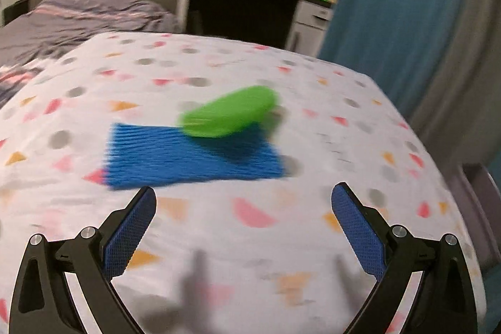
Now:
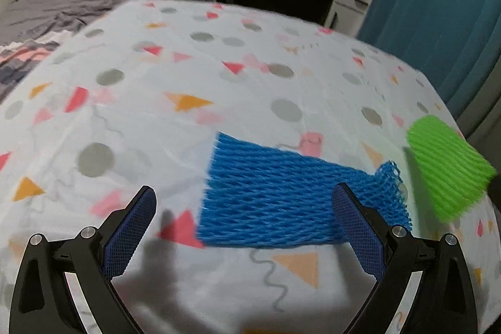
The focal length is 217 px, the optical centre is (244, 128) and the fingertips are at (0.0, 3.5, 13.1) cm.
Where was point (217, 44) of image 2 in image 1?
[156, 65]
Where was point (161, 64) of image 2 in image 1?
[112, 82]
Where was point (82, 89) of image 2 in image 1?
[57, 100]
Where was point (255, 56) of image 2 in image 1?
[183, 72]
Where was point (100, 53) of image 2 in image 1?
[72, 75]
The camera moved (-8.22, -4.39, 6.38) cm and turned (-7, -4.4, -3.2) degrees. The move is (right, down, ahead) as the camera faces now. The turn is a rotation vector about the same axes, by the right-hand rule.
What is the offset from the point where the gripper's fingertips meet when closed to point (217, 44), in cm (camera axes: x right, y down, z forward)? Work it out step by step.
In image 1: (156, 65)
Lens distortion: too large to triangulate
Depth by eye ≈ 27.0 cm
Right of the camera ≈ -3.5 cm
Down from the camera ≈ -11.1 cm
From the fingertips = (right, down, depth) - fingertips = (-3.5, -11.1, 27.0) - (0.0, 3.5, 13.1) = (-3.5, -14.6, 13.9) cm
Between the fingers? no
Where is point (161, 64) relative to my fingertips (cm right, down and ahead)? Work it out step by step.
In image 1: (112, 82)
Lens distortion: too large to triangulate
Depth by eye ≈ 21.8 cm
Right of the camera ≈ -9.1 cm
Down from the camera ≈ -7.0 cm
From the fingertips = (right, down, depth) - fingertips = (-9.1, -7.0, 21.8) - (0.0, 3.5, 13.1) = (-9.1, -10.5, 8.7) cm
Between the fingers? no
